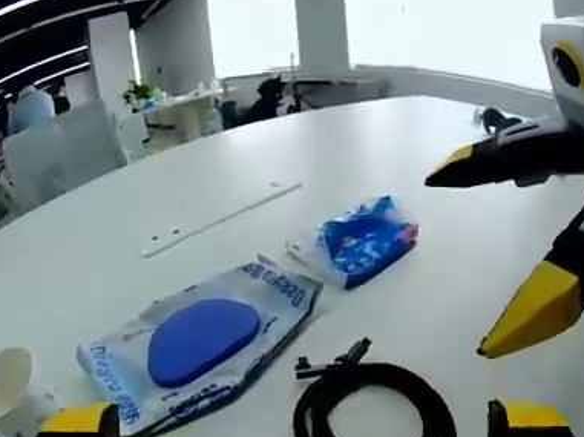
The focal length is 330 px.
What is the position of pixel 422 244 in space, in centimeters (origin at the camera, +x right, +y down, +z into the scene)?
(16.0, 2.8, 37.5)

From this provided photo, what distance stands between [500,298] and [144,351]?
0.352 metres

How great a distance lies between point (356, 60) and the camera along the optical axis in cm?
266.3

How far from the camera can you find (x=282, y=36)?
3.170 m

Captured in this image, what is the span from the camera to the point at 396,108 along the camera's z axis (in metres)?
1.304

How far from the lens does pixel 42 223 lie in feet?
1.976

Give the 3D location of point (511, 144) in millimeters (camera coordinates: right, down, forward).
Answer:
(145, -55, 178)

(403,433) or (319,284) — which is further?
(319,284)

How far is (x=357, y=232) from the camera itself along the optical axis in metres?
0.373

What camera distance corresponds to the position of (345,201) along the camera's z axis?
0.495 m

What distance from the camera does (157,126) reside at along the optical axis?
5037 millimetres

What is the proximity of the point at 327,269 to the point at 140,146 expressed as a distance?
301.9 cm

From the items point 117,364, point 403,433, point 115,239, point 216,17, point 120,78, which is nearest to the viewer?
point 403,433

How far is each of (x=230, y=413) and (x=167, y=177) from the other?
613 mm

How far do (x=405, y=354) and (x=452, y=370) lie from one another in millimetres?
43

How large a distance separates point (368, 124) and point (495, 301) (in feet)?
2.680

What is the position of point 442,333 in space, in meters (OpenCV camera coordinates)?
(0.133, 0.097, 0.250)

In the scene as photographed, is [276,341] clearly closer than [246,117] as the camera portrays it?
Yes

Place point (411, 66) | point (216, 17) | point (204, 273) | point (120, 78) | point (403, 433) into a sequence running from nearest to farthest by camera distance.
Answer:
point (403, 433), point (204, 273), point (411, 66), point (216, 17), point (120, 78)

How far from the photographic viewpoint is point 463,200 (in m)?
0.481

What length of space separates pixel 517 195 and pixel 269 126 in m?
0.797

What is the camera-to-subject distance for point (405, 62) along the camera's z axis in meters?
2.342

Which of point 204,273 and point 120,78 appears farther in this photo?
point 120,78
